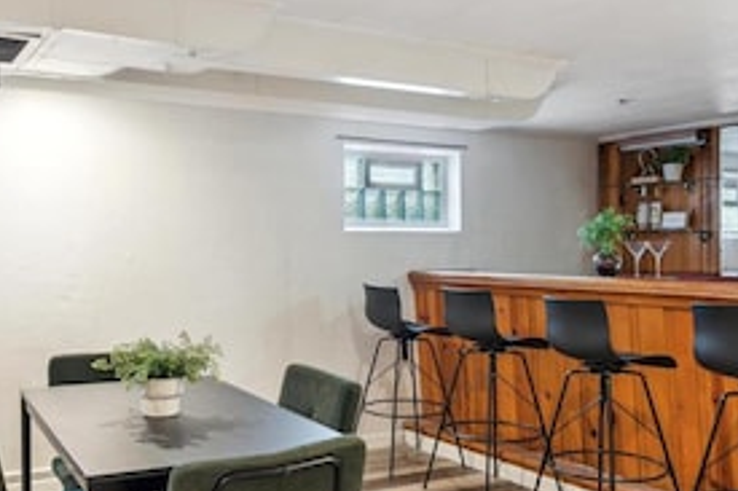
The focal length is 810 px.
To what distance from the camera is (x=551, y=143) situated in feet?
22.2

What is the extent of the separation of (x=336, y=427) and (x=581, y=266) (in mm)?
4552

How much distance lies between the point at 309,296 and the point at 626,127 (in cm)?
303

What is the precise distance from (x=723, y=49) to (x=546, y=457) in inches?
89.0

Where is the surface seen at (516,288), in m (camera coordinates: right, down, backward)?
(0.85, 0.25, -4.76)

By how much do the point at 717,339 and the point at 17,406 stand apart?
3431mm

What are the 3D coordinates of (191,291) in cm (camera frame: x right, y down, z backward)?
(-107, 27, -478)

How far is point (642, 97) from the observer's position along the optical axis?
5.41 meters

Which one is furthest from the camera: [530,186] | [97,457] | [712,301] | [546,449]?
[530,186]

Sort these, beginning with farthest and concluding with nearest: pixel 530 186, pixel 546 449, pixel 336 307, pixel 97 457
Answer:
pixel 530 186 > pixel 336 307 > pixel 546 449 > pixel 97 457

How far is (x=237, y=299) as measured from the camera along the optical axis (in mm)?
4955

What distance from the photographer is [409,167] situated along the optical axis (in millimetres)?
5998

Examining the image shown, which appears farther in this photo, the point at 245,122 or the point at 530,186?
the point at 530,186

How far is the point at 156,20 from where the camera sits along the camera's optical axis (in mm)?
3189

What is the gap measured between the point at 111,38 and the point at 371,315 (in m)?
2.47

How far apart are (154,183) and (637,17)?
2.70 meters

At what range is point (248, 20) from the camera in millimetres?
3417

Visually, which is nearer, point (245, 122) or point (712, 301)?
point (712, 301)

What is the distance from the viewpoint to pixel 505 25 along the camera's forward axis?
3.85 meters

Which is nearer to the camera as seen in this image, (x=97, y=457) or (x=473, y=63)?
(x=97, y=457)

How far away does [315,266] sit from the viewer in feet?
17.3

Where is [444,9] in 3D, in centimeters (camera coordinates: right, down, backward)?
(32, -104, -360)

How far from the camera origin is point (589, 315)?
12.1ft
